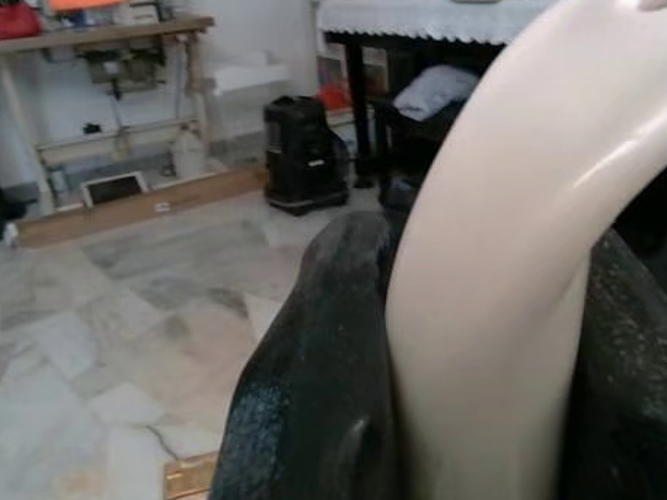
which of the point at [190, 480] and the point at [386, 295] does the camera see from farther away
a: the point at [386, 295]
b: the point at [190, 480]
b
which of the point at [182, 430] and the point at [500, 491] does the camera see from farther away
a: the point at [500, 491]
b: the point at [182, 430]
b
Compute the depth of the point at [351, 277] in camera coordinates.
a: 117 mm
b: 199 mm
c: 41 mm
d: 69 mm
d
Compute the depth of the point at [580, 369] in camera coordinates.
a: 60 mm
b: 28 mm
a
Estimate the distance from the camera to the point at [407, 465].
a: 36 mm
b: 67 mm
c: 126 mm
b
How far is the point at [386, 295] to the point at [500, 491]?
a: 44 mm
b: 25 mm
b
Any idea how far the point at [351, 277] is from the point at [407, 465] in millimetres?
22 mm
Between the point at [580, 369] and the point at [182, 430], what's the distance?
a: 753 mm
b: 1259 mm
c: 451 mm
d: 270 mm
b
